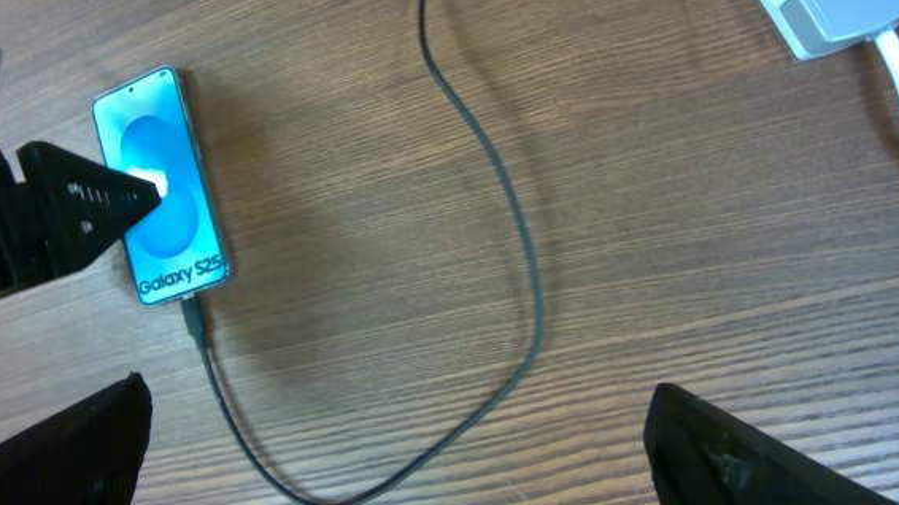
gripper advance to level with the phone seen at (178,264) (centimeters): 21.1
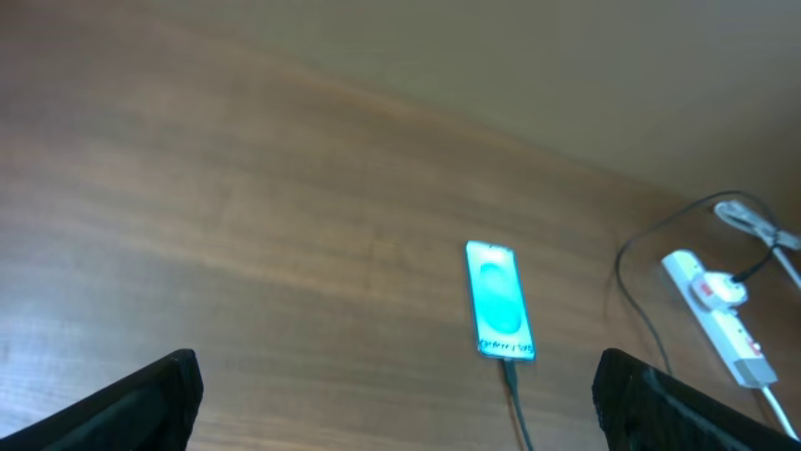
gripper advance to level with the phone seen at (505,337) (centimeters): 27.1
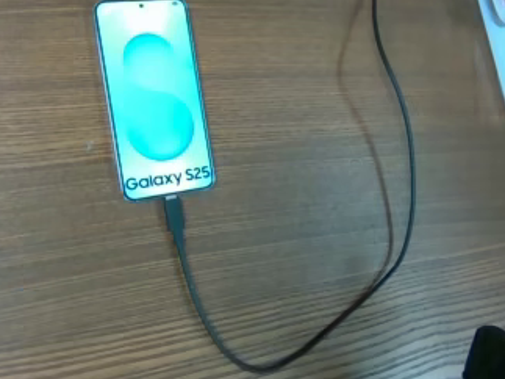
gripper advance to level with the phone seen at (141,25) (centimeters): 31.2
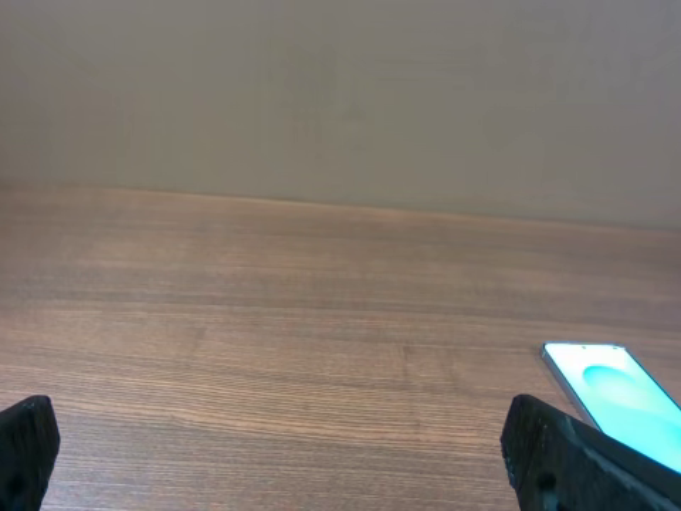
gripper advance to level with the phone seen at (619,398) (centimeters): 18.1
